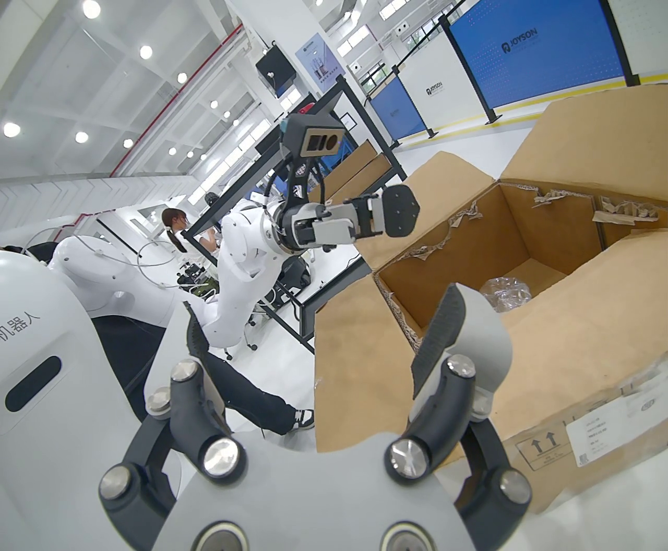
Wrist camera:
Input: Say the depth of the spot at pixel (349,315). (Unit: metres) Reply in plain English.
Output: The spot at pixel (349,315) sits about 0.366 m away.
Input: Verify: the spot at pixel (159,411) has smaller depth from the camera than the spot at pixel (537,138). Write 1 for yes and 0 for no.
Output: 1
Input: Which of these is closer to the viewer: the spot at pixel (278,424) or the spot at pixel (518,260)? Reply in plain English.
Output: Closer: the spot at pixel (518,260)
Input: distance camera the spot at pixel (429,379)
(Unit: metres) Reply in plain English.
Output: About 0.076 m from the camera.
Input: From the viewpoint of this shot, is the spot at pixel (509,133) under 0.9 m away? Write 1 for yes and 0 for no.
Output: 0
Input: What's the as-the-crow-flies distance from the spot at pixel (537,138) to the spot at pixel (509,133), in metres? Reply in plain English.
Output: Best guess: 2.377 m.
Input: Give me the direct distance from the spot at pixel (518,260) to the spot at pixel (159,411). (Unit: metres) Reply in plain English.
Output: Straight line: 0.527 m.
